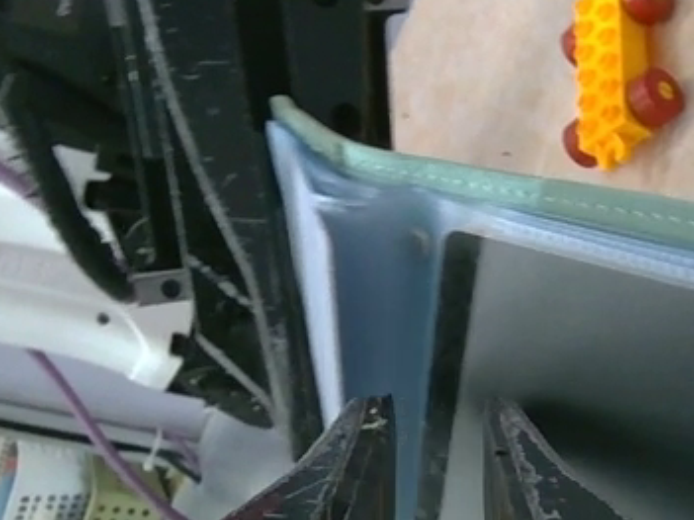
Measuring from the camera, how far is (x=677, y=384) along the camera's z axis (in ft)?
0.432

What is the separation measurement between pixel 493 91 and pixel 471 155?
0.046 metres

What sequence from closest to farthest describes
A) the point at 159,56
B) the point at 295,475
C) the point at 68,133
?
the point at 295,475 → the point at 159,56 → the point at 68,133

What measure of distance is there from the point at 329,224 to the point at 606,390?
0.056 metres

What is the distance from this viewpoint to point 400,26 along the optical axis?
774mm

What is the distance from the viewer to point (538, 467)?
0.104m

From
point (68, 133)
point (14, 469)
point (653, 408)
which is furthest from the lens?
point (14, 469)

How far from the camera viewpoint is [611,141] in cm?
40.8

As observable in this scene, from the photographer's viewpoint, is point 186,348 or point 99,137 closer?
point 99,137

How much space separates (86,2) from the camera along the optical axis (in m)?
0.296

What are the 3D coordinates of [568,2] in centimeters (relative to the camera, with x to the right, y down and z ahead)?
(13.9, -16.0, 52.5)

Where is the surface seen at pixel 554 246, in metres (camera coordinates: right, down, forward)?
(0.034, -0.002, 0.137)

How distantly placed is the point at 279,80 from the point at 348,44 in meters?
0.020

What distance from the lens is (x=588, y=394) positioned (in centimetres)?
13.8

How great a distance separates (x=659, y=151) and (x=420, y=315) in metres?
0.297

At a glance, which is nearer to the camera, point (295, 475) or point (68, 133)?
point (295, 475)

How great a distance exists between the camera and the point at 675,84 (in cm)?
40.3

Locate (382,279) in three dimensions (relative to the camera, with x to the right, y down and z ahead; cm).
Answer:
(0.7, 0.4, 15.5)

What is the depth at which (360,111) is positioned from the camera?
215 mm

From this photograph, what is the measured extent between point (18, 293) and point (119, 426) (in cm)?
44.9

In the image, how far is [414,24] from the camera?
2.428 ft

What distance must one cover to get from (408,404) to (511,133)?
40.9 cm

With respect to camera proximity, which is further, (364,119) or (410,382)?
(364,119)
